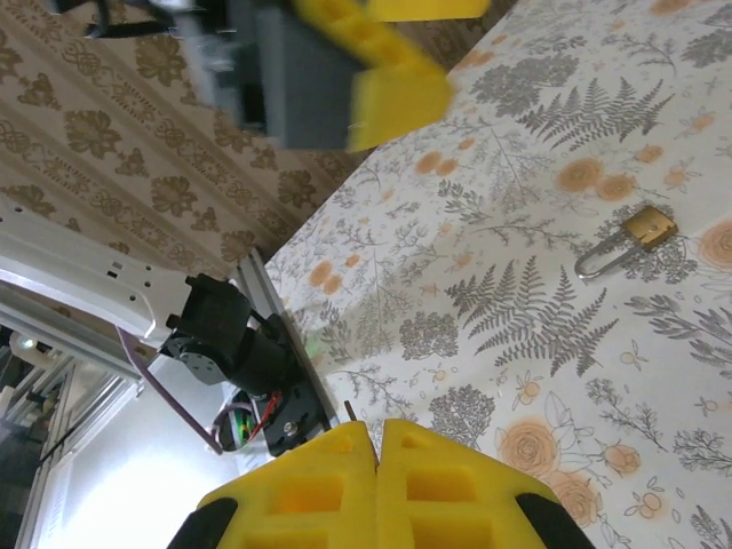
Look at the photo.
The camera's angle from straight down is 55 degrees.
